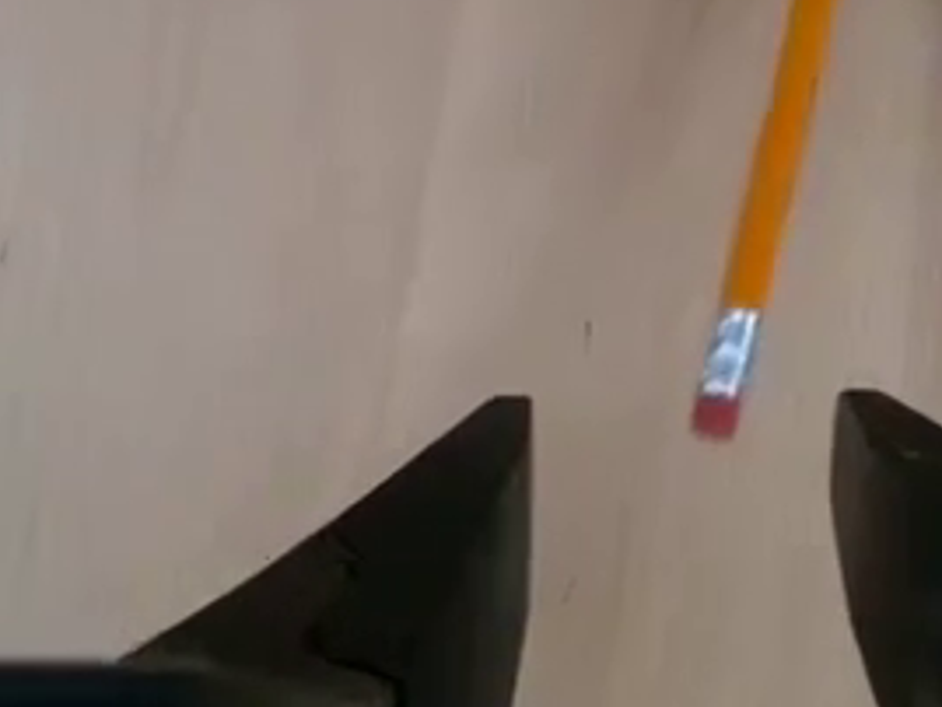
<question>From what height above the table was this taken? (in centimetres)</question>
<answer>20.6</answer>
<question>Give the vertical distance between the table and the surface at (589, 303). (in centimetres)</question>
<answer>0.0</answer>
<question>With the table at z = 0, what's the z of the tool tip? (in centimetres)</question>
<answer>9.6</answer>
